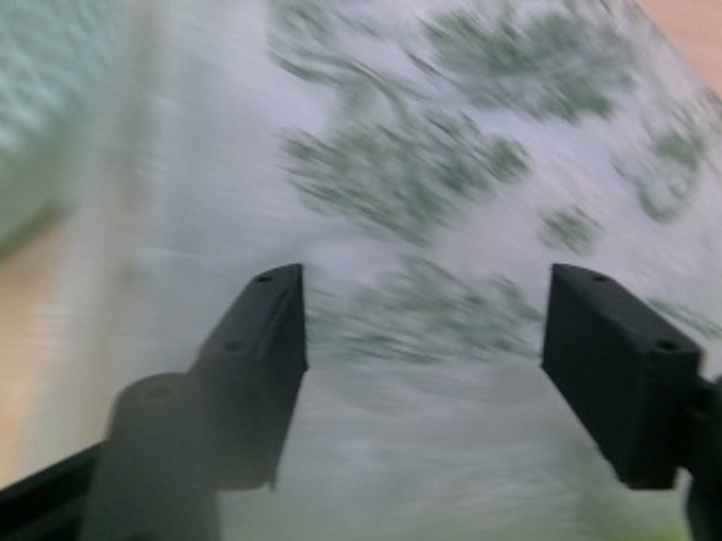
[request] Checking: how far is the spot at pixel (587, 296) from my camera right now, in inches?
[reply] About 3.3 inches.
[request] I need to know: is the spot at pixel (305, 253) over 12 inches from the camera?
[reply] Nope
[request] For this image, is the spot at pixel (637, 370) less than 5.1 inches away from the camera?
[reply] Yep
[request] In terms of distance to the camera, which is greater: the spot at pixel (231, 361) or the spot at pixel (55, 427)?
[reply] The spot at pixel (55, 427) is deeper.
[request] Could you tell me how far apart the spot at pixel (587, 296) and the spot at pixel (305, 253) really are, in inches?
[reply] It's about 3.5 inches.
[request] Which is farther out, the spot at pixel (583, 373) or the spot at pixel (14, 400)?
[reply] Probably the spot at pixel (14, 400).
